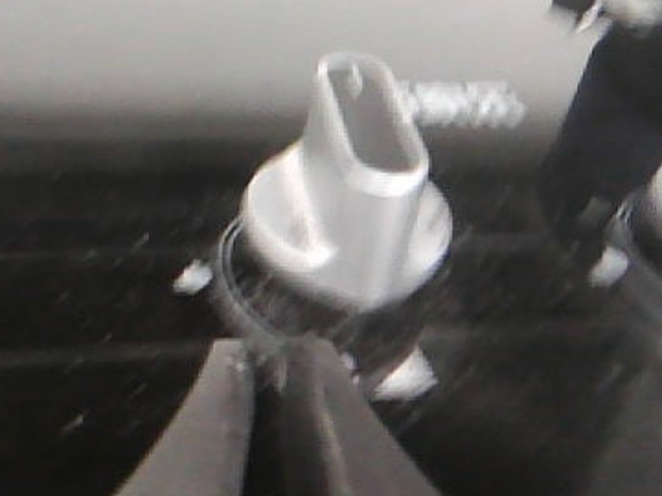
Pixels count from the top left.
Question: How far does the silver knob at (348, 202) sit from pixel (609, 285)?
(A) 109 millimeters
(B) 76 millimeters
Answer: (B)

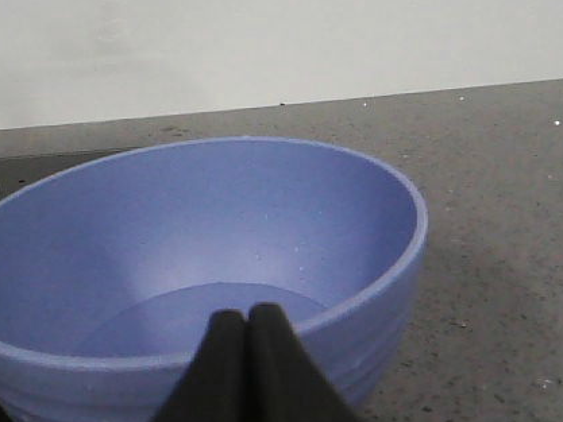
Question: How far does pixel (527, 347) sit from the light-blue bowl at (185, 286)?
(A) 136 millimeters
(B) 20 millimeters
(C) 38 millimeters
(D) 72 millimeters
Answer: (A)

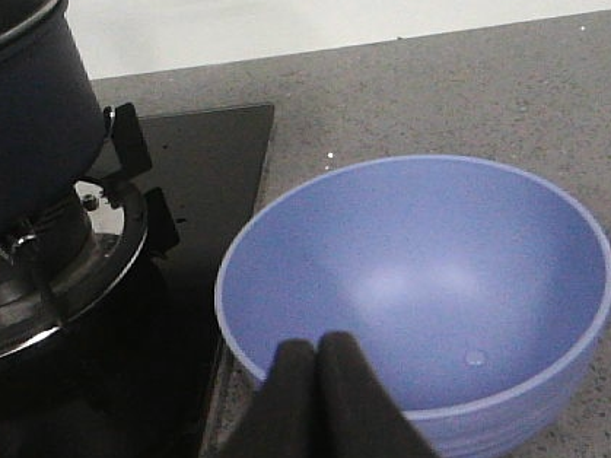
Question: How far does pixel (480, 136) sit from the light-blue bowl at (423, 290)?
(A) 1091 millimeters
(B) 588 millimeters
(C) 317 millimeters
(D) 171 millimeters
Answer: (D)

